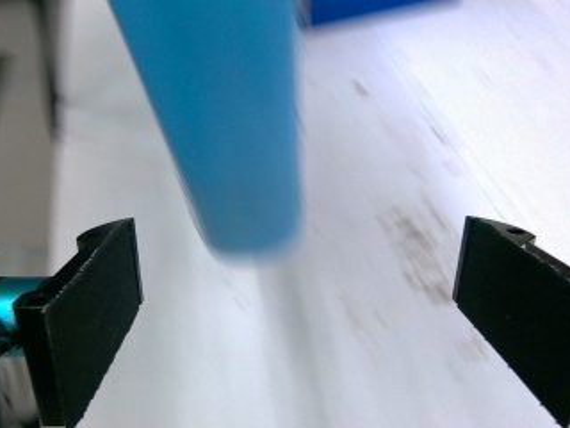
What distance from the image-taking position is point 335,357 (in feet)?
0.710

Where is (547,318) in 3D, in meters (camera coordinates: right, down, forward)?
(0.049, 0.019, 0.076)

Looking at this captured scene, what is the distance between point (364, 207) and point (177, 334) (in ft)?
0.479

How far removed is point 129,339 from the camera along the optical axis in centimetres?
22.5

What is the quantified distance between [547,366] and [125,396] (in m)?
0.205

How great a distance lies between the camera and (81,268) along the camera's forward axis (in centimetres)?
7.0

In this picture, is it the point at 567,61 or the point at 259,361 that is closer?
the point at 259,361

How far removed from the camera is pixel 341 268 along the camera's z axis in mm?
244

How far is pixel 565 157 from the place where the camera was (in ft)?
0.927

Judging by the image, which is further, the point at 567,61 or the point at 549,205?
the point at 567,61

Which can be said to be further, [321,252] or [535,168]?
[535,168]

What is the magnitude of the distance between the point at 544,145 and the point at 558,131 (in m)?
0.019

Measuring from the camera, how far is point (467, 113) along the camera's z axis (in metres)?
0.309

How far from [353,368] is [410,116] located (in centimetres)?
19.6

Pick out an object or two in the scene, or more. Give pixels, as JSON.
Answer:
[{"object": "blurred bottle", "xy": [227, 115]}]

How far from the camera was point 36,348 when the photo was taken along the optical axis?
0.060 meters

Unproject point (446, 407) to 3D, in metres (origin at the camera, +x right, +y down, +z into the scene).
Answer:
(0.082, 0.098, 0.202)

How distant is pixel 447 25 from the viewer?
36.9cm
